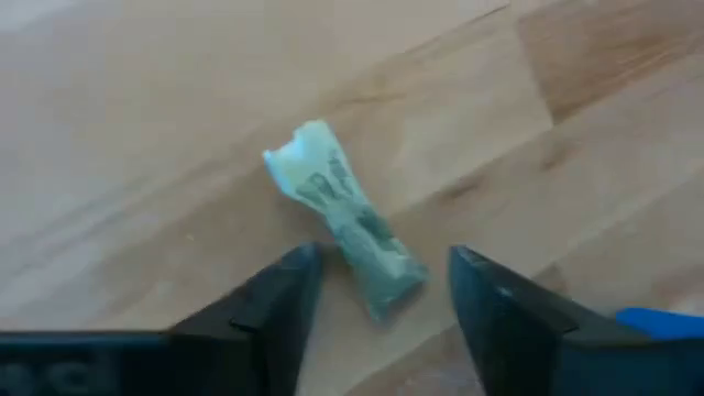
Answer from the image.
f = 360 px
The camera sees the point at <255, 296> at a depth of 7.1 centimeters.
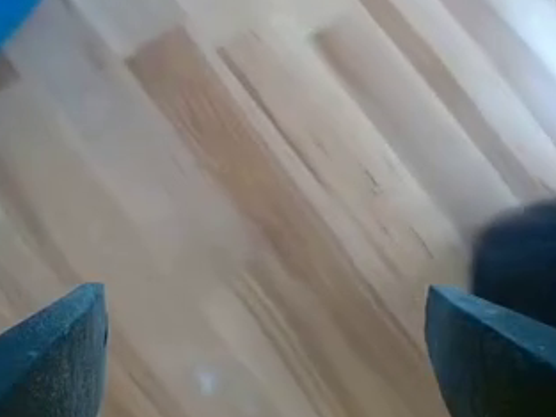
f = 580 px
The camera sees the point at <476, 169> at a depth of 33.7 centimeters.
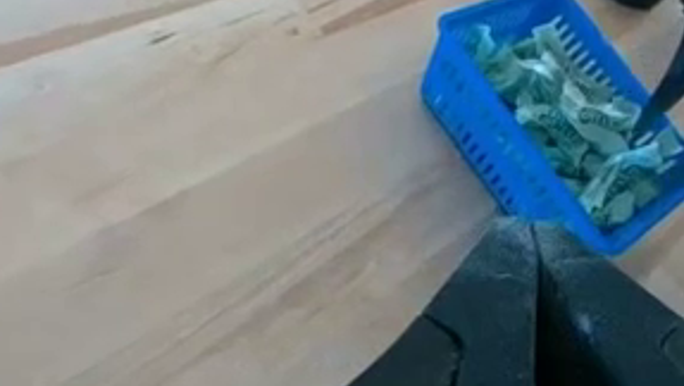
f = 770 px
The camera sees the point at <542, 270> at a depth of 8.8 centimeters.
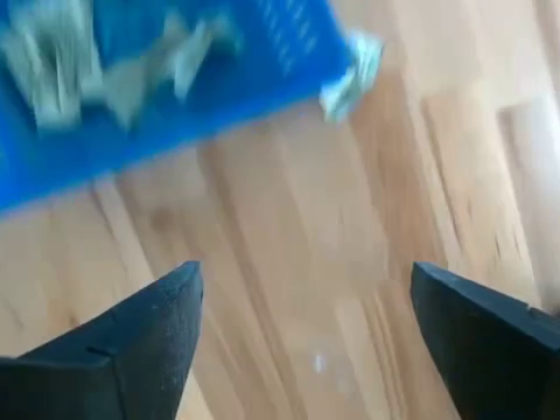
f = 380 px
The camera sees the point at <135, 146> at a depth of 19.8 centimeters.
